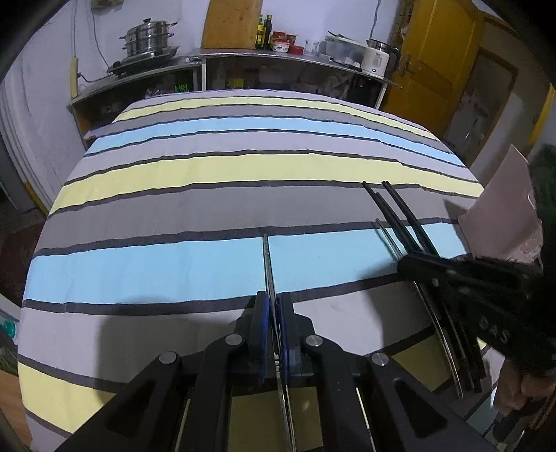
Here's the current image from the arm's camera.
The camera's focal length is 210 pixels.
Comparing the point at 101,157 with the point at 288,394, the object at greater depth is the point at 101,157.
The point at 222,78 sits 963 mm from the camera.
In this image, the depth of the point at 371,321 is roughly 128 mm.
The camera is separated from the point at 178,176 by 179 mm.
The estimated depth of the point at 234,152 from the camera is 208 mm.
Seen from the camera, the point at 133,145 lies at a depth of 203 mm.
